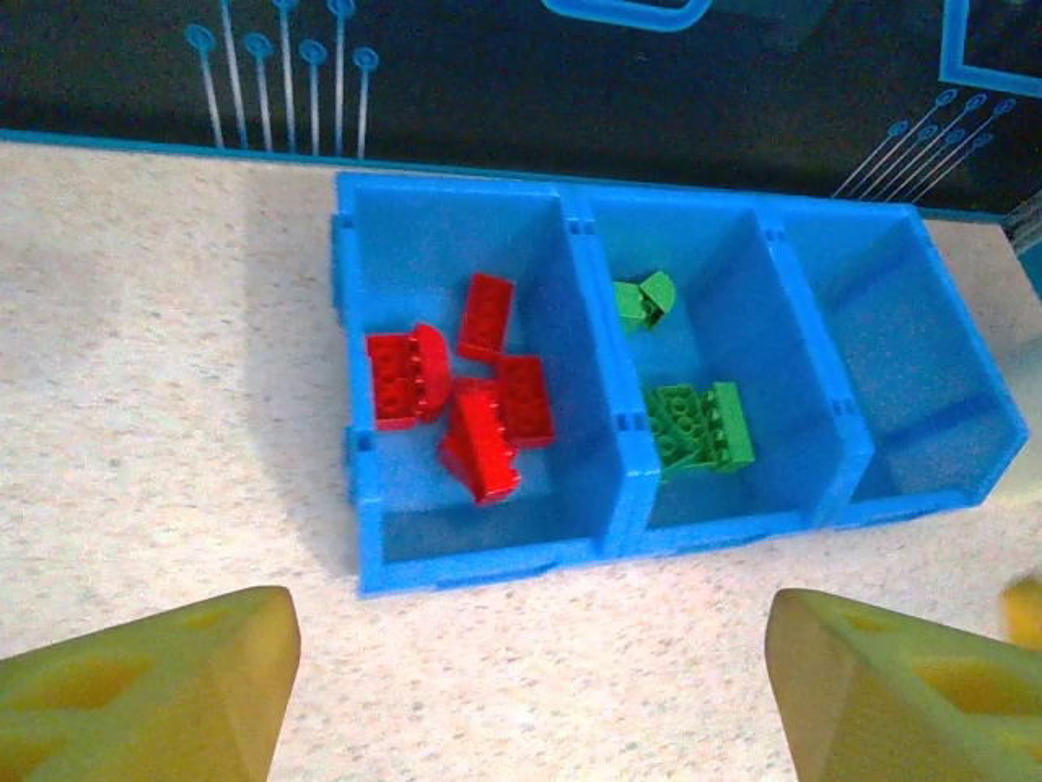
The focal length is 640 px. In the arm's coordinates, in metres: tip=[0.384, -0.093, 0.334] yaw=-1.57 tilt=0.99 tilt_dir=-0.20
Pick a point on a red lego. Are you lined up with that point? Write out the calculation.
Red lego: at (485, 316)
Going straight down, the gripper lands at: (376, 695)
Offset right in the picture: about 0.050 m
Offset up in the picture: about 0.254 m
Picture right, in the arm's axes = (cos(yaw), sin(yaw)) = (cos(-1.57), sin(-1.57)) = (0.001, -1.000)
Picture up, in the arm's axes = (-sin(yaw), cos(yaw)) = (1.000, 0.001)
Move = offset right * picture right + offset up * picture up = 0.050 * (0.001, -1.000) + 0.254 * (1.000, 0.001) = (0.254, -0.050) m
New position = tip + move = (0.384, -0.093) + (0.254, -0.050) = (0.638, -0.143) m
Distance to move = sqrt(0.254^2 + (-0.050)^2) = 0.259 m
Lined up (within 0.02 m)? 0.259 >= 0.02, so no
